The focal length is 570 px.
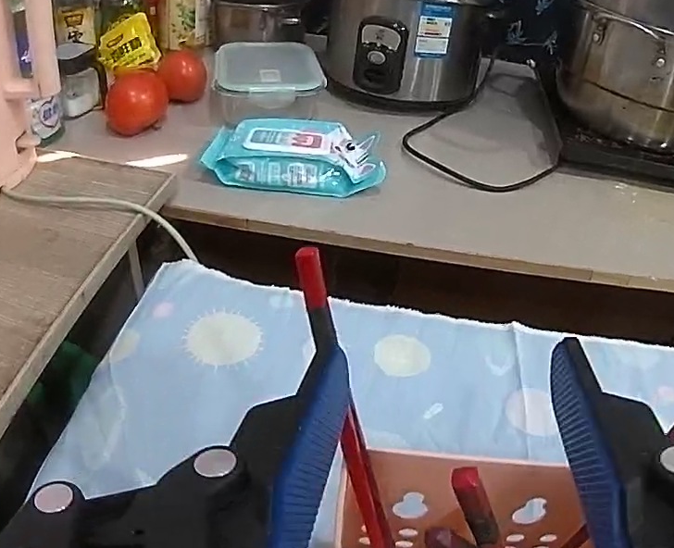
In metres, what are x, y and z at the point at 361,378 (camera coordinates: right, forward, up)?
(0.018, 0.448, -0.083)

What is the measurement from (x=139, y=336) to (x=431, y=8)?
55.8 centimetres

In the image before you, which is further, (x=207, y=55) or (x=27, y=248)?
(x=207, y=55)

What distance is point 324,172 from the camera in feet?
2.005

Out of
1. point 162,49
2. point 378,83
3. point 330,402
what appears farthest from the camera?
point 162,49

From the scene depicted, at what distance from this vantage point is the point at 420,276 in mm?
631

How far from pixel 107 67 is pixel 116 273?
1.315 feet

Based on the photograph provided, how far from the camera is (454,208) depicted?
0.615 m

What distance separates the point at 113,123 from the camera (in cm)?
68.9

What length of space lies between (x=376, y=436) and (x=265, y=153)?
33.6 centimetres

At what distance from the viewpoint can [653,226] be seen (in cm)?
61.9

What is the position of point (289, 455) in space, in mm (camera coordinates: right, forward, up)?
(-8, 87, -29)

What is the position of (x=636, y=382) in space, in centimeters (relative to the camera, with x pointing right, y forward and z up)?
(26.1, 45.3, -10.4)

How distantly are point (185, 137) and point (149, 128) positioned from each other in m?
0.061

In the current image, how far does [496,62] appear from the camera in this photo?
41.18 inches

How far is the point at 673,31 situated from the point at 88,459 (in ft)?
2.481

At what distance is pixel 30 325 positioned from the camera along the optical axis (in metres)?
0.402

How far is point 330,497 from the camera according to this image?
0.364m

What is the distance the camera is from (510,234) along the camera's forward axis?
58.7 cm

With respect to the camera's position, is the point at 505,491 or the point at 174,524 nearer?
the point at 174,524

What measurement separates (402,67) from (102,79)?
1.409 ft

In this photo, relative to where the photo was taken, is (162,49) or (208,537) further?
(162,49)

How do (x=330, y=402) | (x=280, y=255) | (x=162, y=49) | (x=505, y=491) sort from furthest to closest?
(x=162, y=49) → (x=280, y=255) → (x=505, y=491) → (x=330, y=402)
